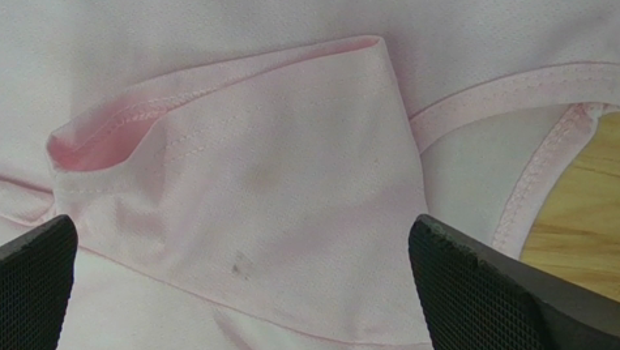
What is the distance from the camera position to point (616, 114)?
226 millimetres

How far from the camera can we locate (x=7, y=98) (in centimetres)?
23.8

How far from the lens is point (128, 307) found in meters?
0.26

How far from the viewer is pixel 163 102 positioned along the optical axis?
0.23 meters

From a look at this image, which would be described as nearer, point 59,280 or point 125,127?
point 59,280

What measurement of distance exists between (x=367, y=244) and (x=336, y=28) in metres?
0.09

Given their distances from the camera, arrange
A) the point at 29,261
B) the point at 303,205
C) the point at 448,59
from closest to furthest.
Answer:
the point at 29,261 → the point at 448,59 → the point at 303,205

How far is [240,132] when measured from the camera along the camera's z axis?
0.775 ft

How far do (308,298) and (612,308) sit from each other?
175 millimetres

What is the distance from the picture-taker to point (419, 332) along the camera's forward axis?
25.8cm

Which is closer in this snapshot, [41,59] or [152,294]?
[41,59]

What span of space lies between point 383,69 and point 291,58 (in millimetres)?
37

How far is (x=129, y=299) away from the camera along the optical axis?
0.863 ft

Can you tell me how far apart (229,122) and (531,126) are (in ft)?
0.40

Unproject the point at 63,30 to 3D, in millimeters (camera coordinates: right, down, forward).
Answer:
(-105, -62, 228)

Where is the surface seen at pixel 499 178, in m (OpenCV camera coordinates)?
(0.075, 0.001, 0.235)

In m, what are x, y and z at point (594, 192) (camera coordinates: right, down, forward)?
(0.111, 0.007, 0.235)

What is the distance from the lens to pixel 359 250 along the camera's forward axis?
0.25 m

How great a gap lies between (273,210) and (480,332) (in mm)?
145

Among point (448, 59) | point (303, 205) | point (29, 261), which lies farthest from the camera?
point (303, 205)

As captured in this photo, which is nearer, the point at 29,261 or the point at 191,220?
the point at 29,261

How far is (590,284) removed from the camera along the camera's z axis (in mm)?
246

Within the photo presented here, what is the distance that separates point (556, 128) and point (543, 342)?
160 mm
